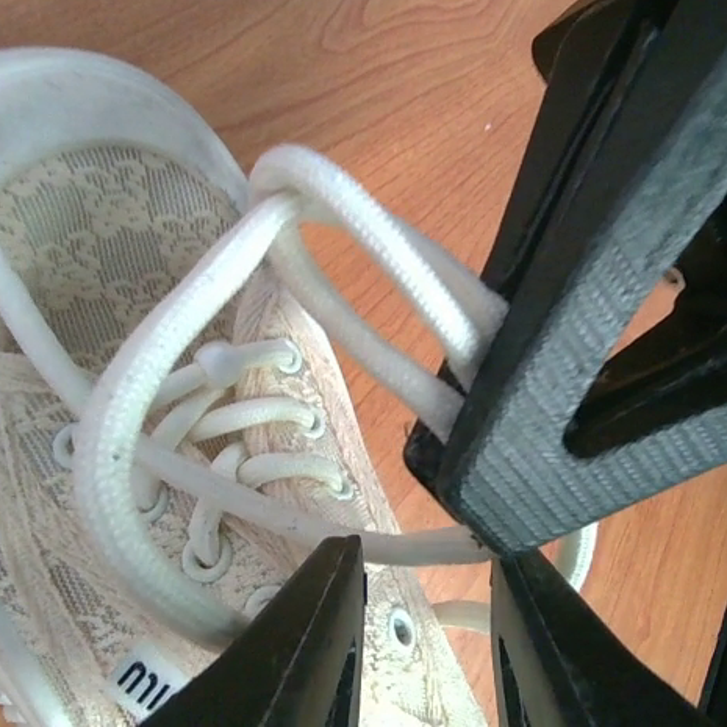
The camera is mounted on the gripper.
Operator: How far from the tips of my gripper is the shoe at x=83, y=188 in cm?
Robot: 10.4
Operator: Quick one: fingertip distance to the small printed tongue label at x=143, y=680 in cm?
Robot: 5.8
